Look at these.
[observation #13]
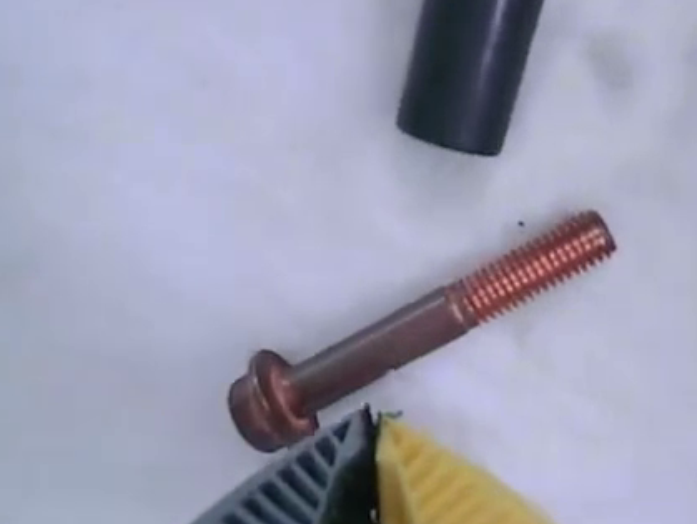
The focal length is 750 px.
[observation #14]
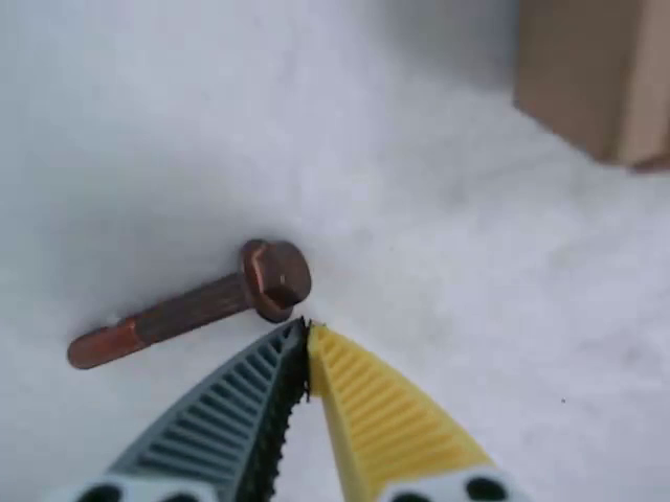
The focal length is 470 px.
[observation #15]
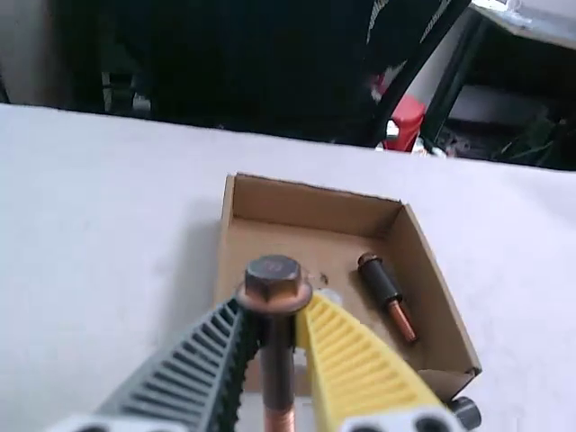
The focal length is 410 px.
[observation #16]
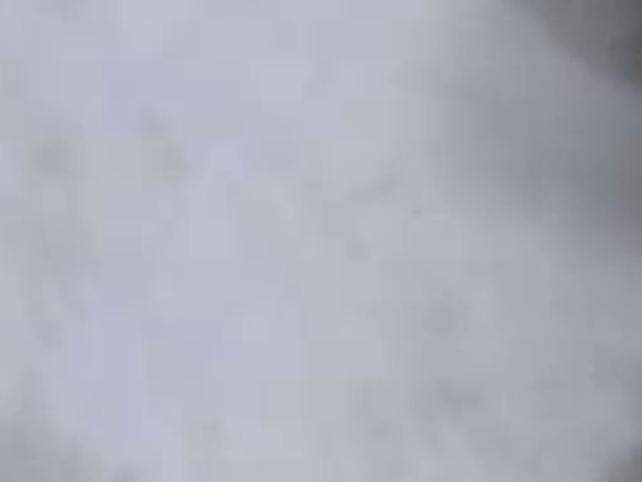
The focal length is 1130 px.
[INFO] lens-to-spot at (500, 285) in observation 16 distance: 6.9 inches.
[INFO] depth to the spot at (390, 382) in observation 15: 3.3 inches.
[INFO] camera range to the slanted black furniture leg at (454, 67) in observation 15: 66.5 inches.
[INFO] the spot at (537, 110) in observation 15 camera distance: 74.4 inches.
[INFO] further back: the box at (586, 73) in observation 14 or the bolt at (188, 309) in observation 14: The bolt.
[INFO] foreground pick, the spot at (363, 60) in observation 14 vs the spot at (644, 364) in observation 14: The spot at (363, 60) in observation 14.
